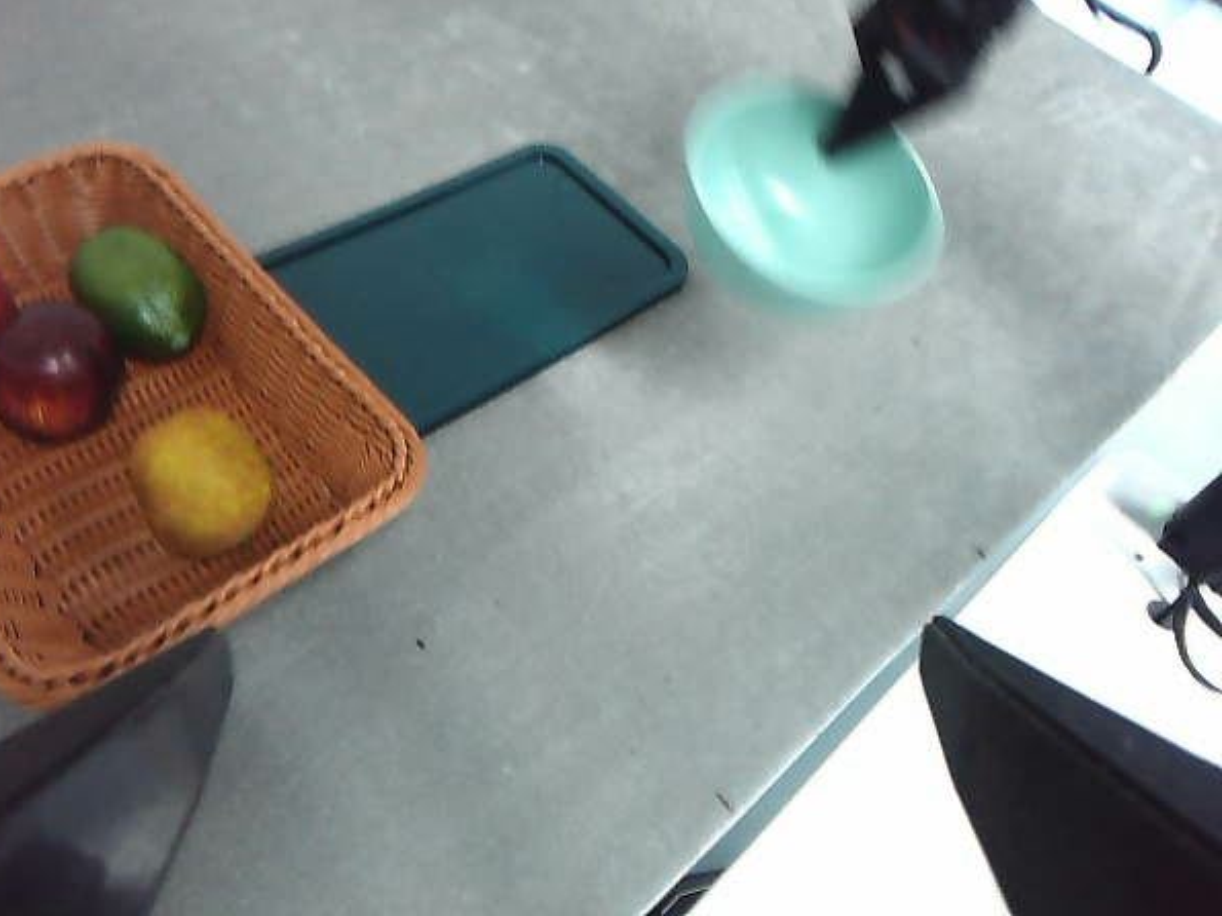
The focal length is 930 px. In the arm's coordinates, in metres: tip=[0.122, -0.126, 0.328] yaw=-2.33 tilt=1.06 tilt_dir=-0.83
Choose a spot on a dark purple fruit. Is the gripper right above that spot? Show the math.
Dark purple fruit: pixel (50, 368)
Spot straight below the gripper: below the picture
Offset right in the picture ≈ -0.218 m
Offset up in the picture ≈ 0.244 m
Picture right, in the arm's axes = (cos(yaw), sin(yaw)) = (cos(-2.33), sin(-2.33)) = (-0.688, -0.725)
Picture up, in the arm's axes = (-sin(yaw), cos(yaw)) = (0.725, -0.688)
Move = offset right × picture right + offset up × picture up = -0.218 × (-0.688, -0.725) + 0.244 × (0.725, -0.688) = (0.327, -0.010) m
Goal = tip + move = (0.122, -0.126) + (0.327, -0.010) = (0.449, -0.136) m
Length of the move = √(0.327² + (-0.010)²) = 0.327 m
Lined up (within 0.02 m)? 0.327 ≥ 0.02, so no
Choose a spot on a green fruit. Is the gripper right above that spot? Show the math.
Green fruit: pixel (136, 290)
Spot straight below the gripper: below the picture
Offset right in the picture ≈ -0.196 m
Offset up in the picture ≈ 0.301 m
Picture right, in the arm's axes = (cos(yaw), sin(yaw)) = (cos(-2.33), sin(-2.33)) = (-0.688, -0.725)
Picture up, in the arm's axes = (-sin(yaw), cos(yaw)) = (0.725, -0.688)
Move = offset right × picture right + offset up × picture up = -0.196 × (-0.688, -0.725) + 0.301 × (0.725, -0.688) = (0.353, -0.065) m
Goal = tip + move = (0.122, -0.126) + (0.353, -0.065) = (0.475, -0.191) m
Length of the move = √(0.353² + (-0.065)²) = 0.359 m
Lined up (within 0.02 m)? 0.359 ≥ 0.02, so no
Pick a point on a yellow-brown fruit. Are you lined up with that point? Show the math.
Yellow-brown fruit: pixel (202, 477)
Spot straight below the gripper: below the picture
Offset right in the picture ≈ -0.141 m
Offset up in the picture ≈ 0.196 m
Picture right, in the arm's axes = (cos(yaw), sin(yaw)) = (cos(-2.33), sin(-2.33)) = (-0.688, -0.725)
Picture up, in the arm's axes = (-sin(yaw), cos(yaw)) = (0.725, -0.688)
Move = offset right × picture right + offset up × picture up = -0.141 × (-0.688, -0.725) + 0.196 × (0.725, -0.688) = (0.239, -0.033) m
Goal = tip + move = (0.122, -0.126) + (0.239, -0.033) = (0.361, -0.159) m
Length of the move = √(0.239² + (-0.033)²) = 0.241 m
Lined up (within 0.02 m)? 0.241 ≥ 0.02, so no
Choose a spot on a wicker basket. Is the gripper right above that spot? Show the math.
Wicker basket: pixel (389, 469)
Spot straight below the gripper: below the picture
Offset right in the picture ≈ -0.060 m
Offset up in the picture ≈ 0.212 m
Picture right, in the arm's axes = (cos(yaw), sin(yaw)) = (cos(-2.33), sin(-2.33)) = (-0.688, -0.725)
Picture up, in the arm's axes = (-sin(yaw), cos(yaw)) = (0.725, -0.688)
Move = offset right × picture right + offset up × picture up = -0.060 × (-0.688, -0.725) + 0.212 × (0.725, -0.688) = (0.195, -0.102) m
Goal = tip + move = (0.122, -0.126) + (0.195, -0.102) = (0.317, -0.228) m
Length of the move = √(0.195² + (-0.102)²) = 0.220 m
Lined up (within 0.02 m)? 0.220 ≥ 0.02, so no
